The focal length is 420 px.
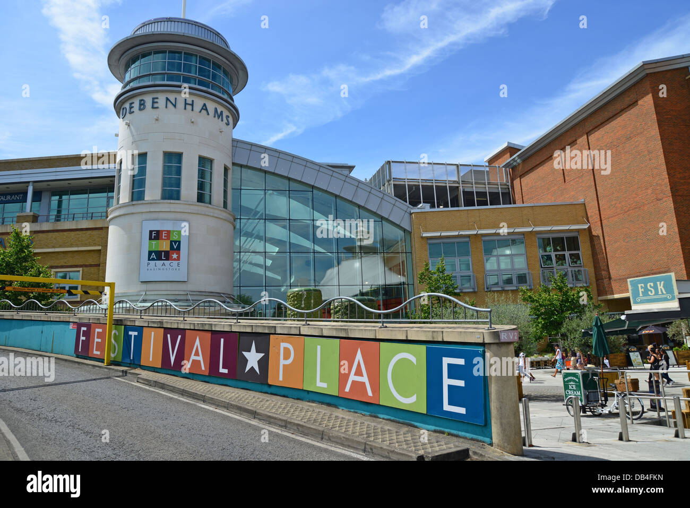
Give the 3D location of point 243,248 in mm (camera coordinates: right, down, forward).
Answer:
(-6822, -394, 28422)

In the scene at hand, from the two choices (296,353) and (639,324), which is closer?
(296,353)

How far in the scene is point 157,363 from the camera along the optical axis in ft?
44.8

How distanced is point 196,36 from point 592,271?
3105 cm

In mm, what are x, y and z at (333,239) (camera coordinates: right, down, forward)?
(-812, -1058, 29984)

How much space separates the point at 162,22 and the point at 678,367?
103ft

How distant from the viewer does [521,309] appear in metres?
26.0

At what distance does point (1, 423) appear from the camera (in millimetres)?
7848

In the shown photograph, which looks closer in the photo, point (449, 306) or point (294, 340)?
point (294, 340)

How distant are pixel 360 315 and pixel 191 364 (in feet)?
18.3

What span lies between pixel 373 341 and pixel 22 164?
42.7 meters

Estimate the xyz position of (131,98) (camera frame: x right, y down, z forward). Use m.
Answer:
(-12.31, -8.98, 24.33)

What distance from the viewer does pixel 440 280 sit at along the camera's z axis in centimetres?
2639

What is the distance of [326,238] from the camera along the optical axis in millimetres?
29797

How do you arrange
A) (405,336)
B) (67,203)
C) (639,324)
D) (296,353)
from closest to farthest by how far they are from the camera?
(405,336), (296,353), (639,324), (67,203)

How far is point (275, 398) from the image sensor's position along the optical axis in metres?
9.77

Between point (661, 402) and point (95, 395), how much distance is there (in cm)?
1601

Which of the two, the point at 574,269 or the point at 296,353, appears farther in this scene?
the point at 574,269

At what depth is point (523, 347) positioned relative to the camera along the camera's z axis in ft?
80.2

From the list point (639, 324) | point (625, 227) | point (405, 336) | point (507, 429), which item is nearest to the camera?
point (507, 429)

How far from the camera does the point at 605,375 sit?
13055 millimetres

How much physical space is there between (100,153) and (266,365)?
34.3 meters
